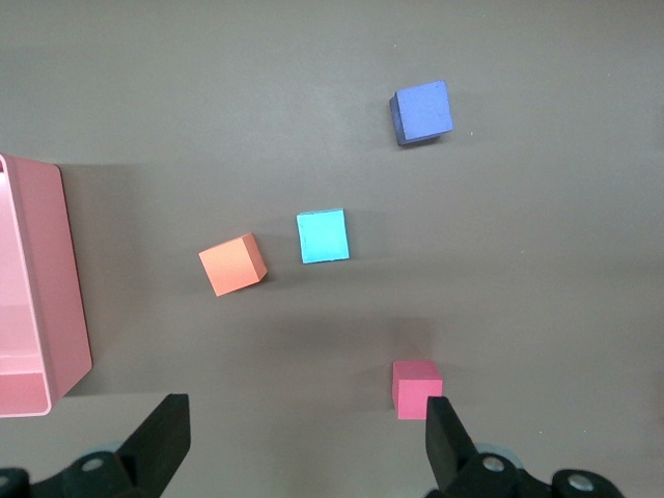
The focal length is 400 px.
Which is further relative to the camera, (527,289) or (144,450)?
(527,289)

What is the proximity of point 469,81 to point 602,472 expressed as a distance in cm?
62.5

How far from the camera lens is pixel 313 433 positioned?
611 millimetres

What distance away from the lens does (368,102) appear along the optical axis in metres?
0.529

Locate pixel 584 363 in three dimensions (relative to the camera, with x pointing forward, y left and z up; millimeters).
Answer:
(592, -370, -164)

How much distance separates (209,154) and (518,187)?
42.2 centimetres

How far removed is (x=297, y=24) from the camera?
513 millimetres

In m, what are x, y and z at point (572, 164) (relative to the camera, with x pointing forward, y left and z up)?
(0.542, -0.322, 0.121)

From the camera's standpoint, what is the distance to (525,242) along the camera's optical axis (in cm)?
56.0

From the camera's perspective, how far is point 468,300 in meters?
0.575

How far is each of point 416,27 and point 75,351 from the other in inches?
24.72

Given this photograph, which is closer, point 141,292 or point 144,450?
point 144,450

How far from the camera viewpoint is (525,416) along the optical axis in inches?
23.88

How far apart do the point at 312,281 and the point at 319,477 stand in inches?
12.41

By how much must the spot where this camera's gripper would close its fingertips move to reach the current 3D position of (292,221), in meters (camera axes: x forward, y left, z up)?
(0.392, 0.049, 0.106)

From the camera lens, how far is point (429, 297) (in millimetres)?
574

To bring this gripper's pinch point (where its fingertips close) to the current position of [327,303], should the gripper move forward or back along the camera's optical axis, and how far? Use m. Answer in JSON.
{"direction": "forward", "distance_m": 0.412}

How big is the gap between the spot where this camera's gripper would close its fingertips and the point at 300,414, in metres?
0.479

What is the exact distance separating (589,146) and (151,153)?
59.1 centimetres

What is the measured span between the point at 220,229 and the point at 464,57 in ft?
1.302

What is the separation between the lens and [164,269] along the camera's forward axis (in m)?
0.568

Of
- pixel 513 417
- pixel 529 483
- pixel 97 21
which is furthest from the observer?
pixel 513 417

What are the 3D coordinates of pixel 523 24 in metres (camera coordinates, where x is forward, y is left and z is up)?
(0.512, -0.242, 0.295)

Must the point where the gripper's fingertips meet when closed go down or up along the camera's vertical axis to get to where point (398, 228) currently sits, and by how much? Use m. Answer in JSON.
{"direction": "up", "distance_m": 0.096}

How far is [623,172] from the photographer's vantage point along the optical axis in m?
0.544

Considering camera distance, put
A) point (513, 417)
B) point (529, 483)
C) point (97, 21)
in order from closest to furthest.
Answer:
1. point (529, 483)
2. point (97, 21)
3. point (513, 417)

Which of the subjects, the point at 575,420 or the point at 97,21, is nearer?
the point at 97,21
